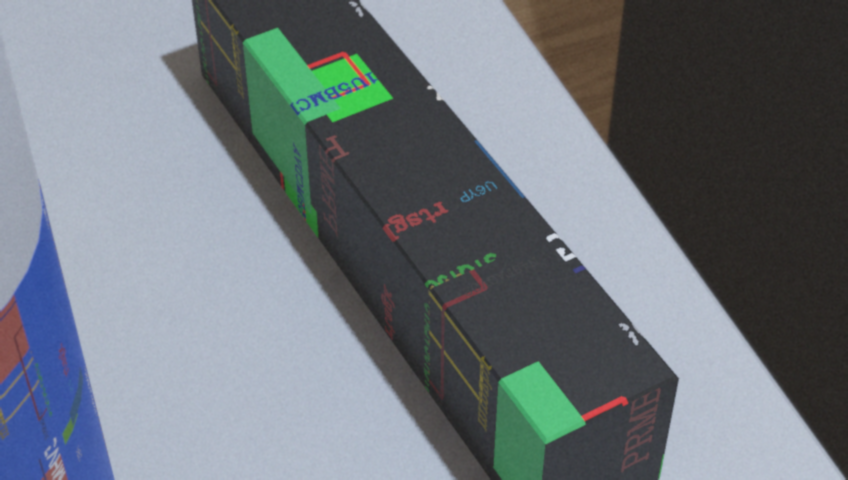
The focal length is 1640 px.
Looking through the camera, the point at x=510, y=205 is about four hundred eighteen millimetres away.
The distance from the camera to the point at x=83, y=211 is four hundred seventy-six millimetres.
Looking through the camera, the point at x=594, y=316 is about three hundred ninety-four millimetres away.
